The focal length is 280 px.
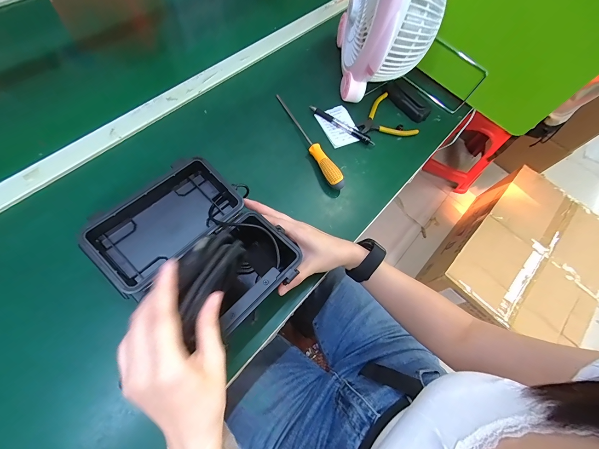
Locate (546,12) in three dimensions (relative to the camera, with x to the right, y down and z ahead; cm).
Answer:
(25.5, -21.9, 28.9)

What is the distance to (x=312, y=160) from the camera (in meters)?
0.504

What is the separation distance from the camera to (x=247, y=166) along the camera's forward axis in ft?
1.631

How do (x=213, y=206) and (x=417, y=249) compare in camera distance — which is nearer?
(x=213, y=206)

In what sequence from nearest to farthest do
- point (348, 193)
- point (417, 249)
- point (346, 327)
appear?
point (348, 193)
point (346, 327)
point (417, 249)

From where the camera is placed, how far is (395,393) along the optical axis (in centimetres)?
40.9

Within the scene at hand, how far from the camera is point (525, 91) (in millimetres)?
544

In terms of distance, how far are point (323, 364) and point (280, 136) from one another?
479mm

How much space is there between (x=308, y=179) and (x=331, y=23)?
40.4 centimetres

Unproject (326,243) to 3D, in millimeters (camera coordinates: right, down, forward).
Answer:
(38, 27, 392)

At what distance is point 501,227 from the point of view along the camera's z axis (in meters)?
0.979

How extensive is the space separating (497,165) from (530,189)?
353 mm

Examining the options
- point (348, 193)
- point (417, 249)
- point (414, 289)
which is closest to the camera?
point (414, 289)

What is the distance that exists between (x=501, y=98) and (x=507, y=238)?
0.567 meters

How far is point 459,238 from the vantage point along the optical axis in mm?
1066

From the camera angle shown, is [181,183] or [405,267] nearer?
[181,183]

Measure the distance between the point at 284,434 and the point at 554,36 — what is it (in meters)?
0.671

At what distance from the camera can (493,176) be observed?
4.524 ft

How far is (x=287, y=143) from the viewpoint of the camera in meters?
0.521

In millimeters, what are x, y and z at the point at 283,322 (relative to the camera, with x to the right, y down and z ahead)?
(-23, 141, 403)

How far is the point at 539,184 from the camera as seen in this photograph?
1012 mm

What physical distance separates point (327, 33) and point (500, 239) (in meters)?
0.868

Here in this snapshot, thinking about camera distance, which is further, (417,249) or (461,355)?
(417,249)
